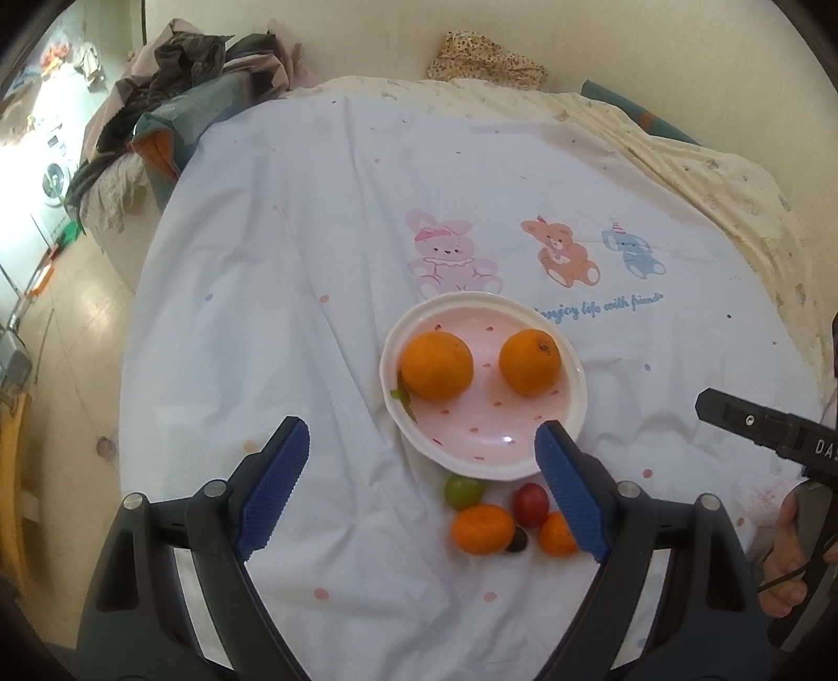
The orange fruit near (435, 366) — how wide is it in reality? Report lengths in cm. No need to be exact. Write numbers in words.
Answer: six centimetres
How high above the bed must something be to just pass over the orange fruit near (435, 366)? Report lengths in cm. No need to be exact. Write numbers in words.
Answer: three centimetres
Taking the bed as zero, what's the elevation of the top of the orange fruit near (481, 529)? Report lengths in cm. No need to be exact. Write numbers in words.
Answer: three centimetres
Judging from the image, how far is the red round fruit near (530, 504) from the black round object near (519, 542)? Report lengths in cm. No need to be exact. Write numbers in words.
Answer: three centimetres
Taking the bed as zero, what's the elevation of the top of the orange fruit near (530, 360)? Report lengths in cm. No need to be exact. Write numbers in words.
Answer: four centimetres
